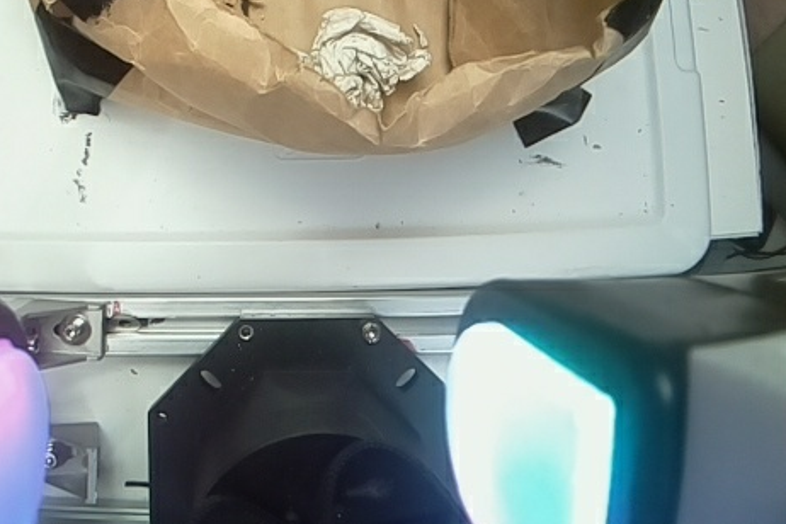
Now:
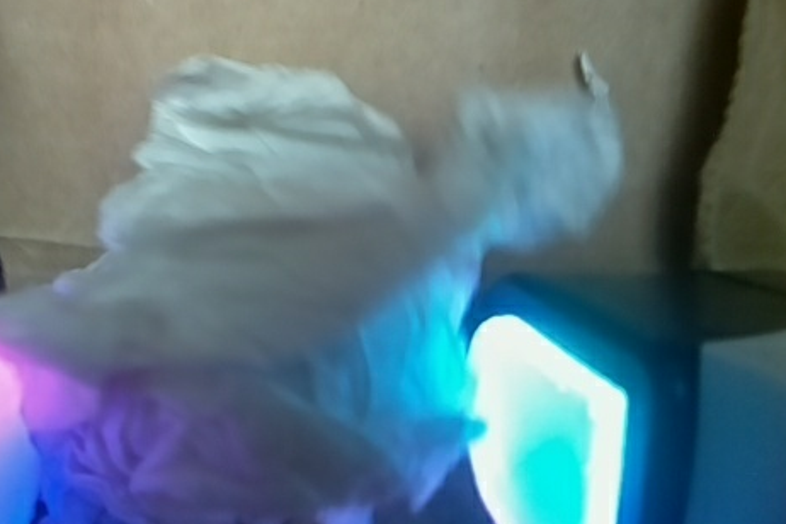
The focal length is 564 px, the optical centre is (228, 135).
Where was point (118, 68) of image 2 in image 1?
[289, 40]
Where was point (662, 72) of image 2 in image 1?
[438, 27]
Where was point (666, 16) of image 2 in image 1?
[436, 12]
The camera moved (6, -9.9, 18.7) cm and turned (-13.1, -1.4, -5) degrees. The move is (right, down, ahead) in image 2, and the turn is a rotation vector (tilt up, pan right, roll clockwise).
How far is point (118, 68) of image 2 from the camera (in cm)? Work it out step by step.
Match in image 1: (289, 40)
Lens distortion: small
With the camera's turn undone = (289, 40) rotated by (13.1, 1.4, 5) degrees = (322, -94)
Parallax in x = 322 − 118 = 204 px
Pixels from centre = 322 − 228 = 94 px
Depth = (focal length × move right − pixels from centre × move ahead) / parallax = (564 × 6 − 94 × 18.7) / 204 = (3384 − 1757.8) / 204 = 1626.2 / 204 = 8.0 cm
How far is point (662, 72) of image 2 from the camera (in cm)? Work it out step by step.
Match in image 1: (438, 27)
Lens distortion: too large to triangulate
Depth by eye ≈ 7.4 cm
